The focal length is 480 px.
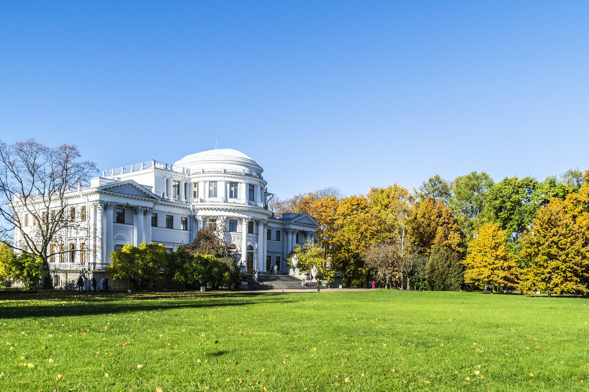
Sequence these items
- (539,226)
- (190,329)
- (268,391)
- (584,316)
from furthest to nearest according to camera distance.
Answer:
(539,226), (584,316), (190,329), (268,391)

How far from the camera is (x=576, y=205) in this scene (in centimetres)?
4600

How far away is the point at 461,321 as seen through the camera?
15.7 m

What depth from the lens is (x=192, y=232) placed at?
2290 inches

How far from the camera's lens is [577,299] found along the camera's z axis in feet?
111

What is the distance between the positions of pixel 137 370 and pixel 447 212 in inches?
2023

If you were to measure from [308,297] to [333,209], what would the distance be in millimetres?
33709

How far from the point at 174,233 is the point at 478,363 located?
50989 millimetres

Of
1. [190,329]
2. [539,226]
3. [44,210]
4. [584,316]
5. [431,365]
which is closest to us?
[431,365]

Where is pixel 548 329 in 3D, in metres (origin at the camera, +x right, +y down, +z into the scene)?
(7.37, 3.88, 13.81)

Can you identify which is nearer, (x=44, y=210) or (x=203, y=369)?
(x=203, y=369)

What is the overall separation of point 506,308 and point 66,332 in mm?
19296

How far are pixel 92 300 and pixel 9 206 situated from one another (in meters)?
22.5

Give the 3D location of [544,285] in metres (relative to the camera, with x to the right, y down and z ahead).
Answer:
(20.19, 7.29, 38.56)

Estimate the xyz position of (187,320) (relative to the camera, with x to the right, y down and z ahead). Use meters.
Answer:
(-3.38, 3.94, 15.08)

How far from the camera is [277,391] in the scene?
688 cm

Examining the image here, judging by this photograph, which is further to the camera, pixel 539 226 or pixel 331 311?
pixel 539 226

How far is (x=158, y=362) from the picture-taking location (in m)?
8.44

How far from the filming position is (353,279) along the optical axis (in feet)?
194

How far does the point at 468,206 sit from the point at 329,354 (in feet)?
201

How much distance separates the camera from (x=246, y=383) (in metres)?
7.22

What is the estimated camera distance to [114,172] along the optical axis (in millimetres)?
57938

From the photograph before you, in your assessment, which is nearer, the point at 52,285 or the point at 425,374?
the point at 425,374
